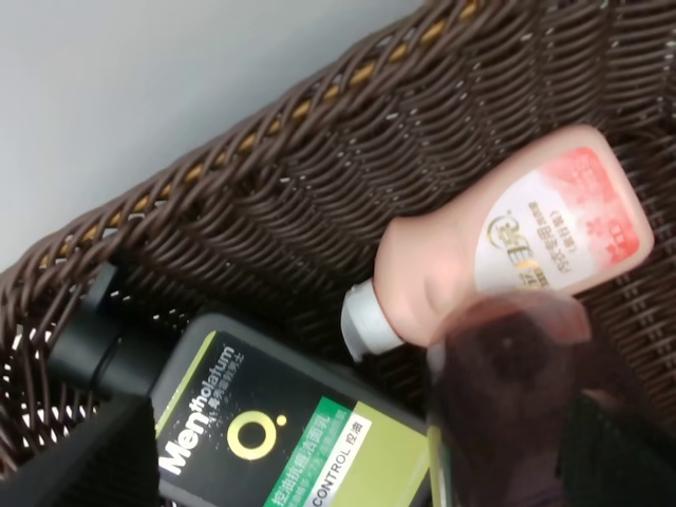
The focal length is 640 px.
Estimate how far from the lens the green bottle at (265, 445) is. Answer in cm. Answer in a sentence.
The distance between the lens and the green bottle at (265, 445) is 21.3 cm.
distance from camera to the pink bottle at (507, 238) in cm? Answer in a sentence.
From where the picture was taken, the pink bottle at (507, 238) is about 22.2 cm away.
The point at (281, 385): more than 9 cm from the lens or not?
Yep.
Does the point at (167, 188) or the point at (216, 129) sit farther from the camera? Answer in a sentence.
Between the point at (216, 129) and the point at (167, 188), the one that lies farther from the camera is the point at (216, 129).
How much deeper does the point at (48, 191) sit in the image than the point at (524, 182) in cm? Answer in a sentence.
Measured from the camera, the point at (48, 191) sits behind the point at (524, 182) by 5.1 cm.
